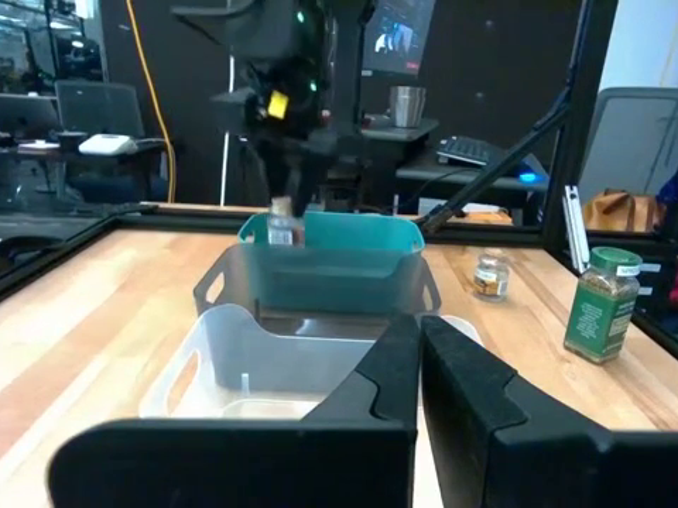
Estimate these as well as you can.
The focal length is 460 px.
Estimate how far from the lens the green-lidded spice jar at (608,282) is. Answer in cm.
~42.9 centimeters
